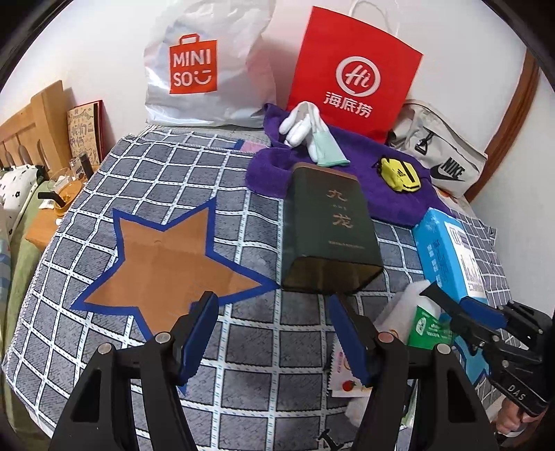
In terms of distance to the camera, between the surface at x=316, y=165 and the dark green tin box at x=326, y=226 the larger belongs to the surface at x=316, y=165.
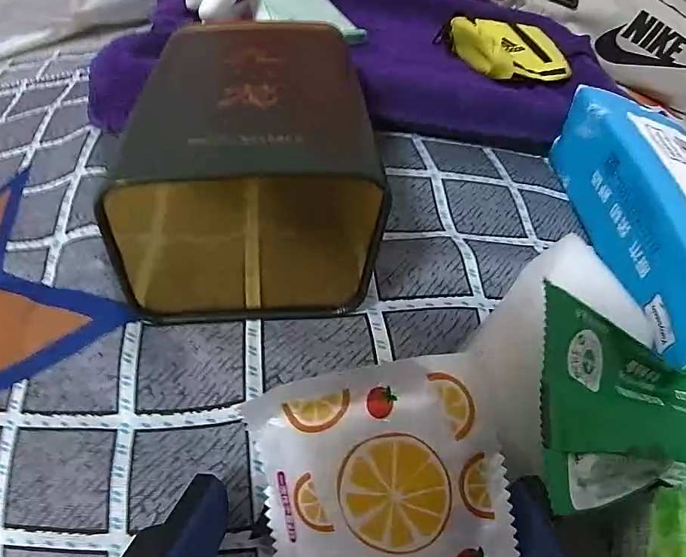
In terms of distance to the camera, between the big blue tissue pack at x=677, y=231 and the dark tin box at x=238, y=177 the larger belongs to the big blue tissue pack.
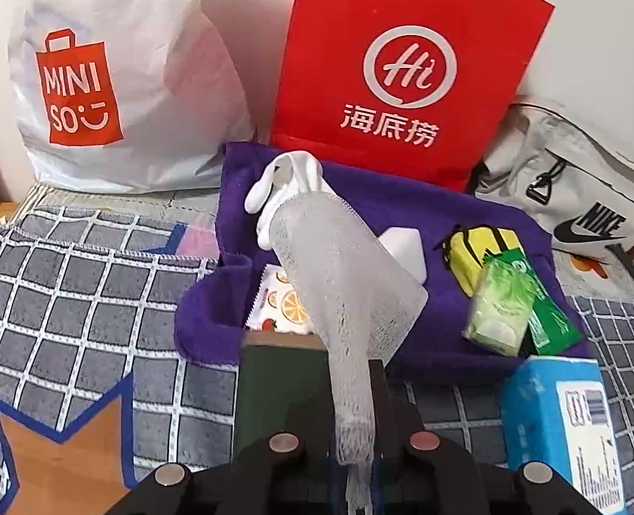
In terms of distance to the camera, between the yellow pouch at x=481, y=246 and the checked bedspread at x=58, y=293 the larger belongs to the yellow pouch.
